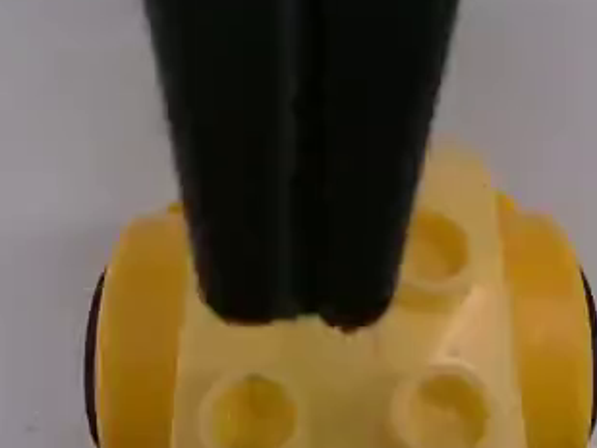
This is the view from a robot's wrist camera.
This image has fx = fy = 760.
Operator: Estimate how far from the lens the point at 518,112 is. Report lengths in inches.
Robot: Approx. 5.4in
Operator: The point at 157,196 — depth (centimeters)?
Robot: Approx. 12.9cm
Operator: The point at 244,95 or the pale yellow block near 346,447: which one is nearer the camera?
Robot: The point at 244,95
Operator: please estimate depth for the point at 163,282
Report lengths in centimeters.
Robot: Approx. 8.4cm
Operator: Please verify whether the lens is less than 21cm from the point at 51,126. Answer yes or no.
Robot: Yes
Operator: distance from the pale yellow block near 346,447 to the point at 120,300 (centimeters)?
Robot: Approx. 3.1cm
